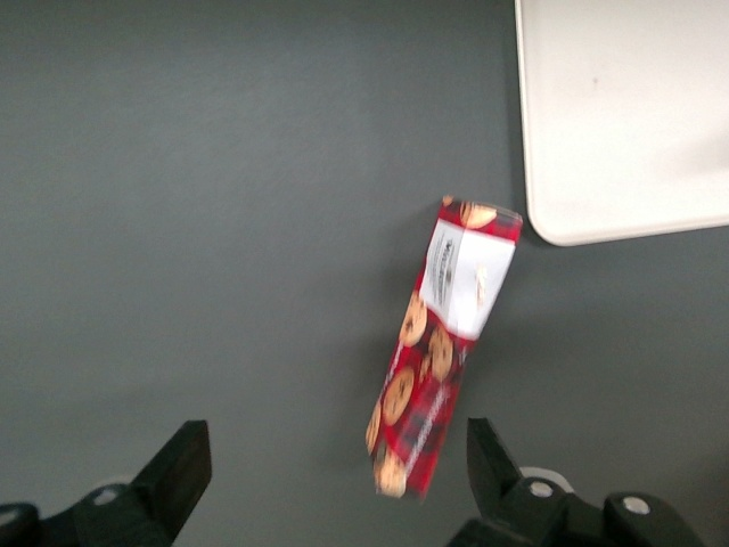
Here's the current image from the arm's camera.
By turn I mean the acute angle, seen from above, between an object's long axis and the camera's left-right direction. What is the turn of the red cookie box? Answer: ~73°.
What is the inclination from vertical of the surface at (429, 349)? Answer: ~13°.
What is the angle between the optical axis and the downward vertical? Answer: ~10°.
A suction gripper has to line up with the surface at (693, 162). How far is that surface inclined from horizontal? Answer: ~1°.
